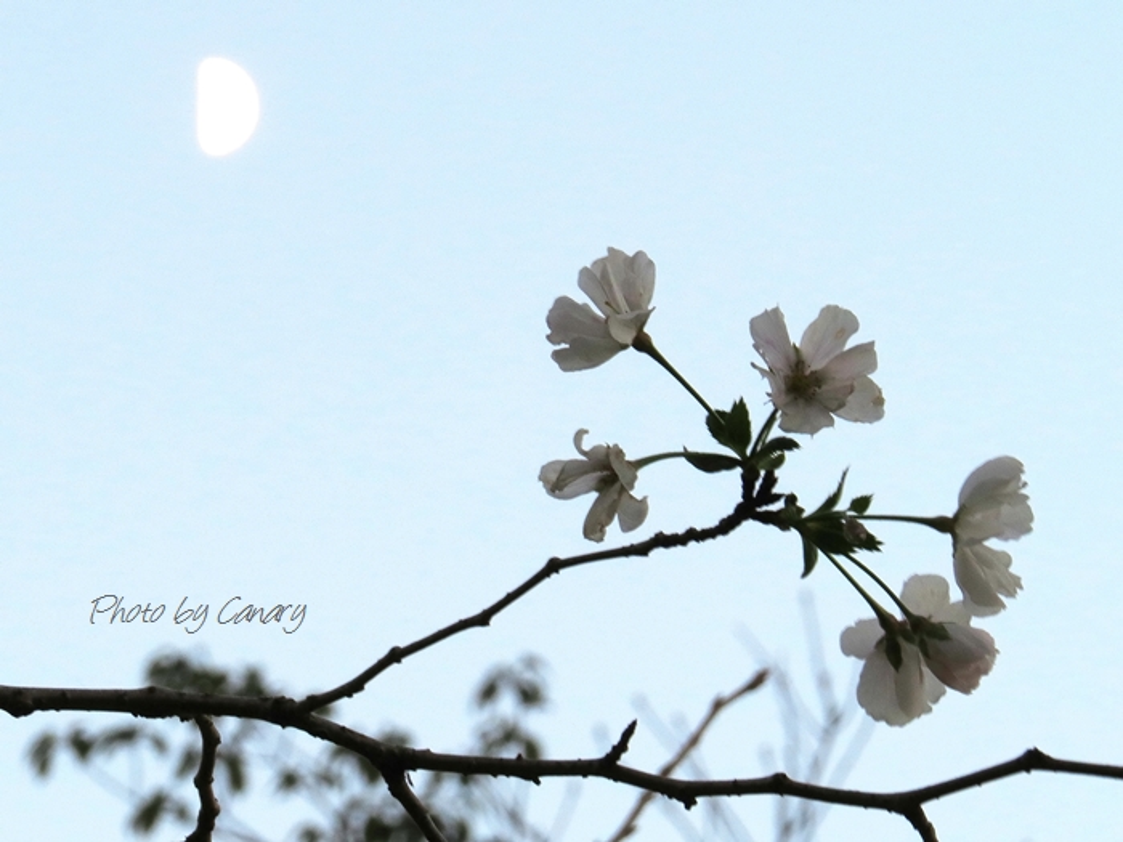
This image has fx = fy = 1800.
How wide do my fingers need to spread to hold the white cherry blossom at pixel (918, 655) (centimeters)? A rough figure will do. 3
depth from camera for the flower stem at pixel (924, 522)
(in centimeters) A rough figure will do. 42
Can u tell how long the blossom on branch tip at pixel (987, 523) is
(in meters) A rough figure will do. 0.04
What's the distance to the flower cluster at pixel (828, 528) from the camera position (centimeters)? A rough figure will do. 40
